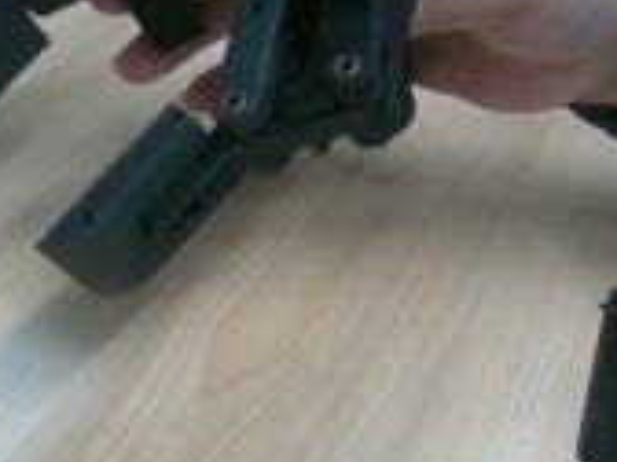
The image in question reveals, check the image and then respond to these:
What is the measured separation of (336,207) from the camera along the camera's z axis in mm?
286

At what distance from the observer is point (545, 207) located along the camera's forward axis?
325mm

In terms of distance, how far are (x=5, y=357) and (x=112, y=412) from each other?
32 mm

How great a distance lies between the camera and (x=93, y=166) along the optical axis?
264 millimetres

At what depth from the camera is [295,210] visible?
0.910 feet

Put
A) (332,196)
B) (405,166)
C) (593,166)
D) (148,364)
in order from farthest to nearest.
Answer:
1. (593,166)
2. (405,166)
3. (332,196)
4. (148,364)

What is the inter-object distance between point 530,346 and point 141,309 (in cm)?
12.3

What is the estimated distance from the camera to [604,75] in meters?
0.25

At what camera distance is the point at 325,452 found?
8.00 inches

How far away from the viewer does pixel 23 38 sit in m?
0.22

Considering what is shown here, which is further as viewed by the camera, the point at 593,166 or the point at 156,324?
the point at 593,166

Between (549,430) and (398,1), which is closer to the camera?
(398,1)

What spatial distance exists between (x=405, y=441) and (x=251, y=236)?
0.277ft

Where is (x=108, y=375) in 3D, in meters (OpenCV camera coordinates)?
(-0.052, 0.038, 0.201)

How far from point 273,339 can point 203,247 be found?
0.133 feet

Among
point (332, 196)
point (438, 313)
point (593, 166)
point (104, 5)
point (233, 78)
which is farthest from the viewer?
point (593, 166)

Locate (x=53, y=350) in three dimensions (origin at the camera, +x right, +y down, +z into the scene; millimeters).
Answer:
(-67, 31, 202)

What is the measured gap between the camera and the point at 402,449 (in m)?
0.21

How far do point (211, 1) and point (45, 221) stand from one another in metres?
0.08

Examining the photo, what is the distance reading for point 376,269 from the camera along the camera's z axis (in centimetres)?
26.6

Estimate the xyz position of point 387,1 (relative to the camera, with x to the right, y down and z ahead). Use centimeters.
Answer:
(1.5, -4.7, 17.1)

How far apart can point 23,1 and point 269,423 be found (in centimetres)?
13.1

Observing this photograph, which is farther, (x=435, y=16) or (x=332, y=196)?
(x=332, y=196)
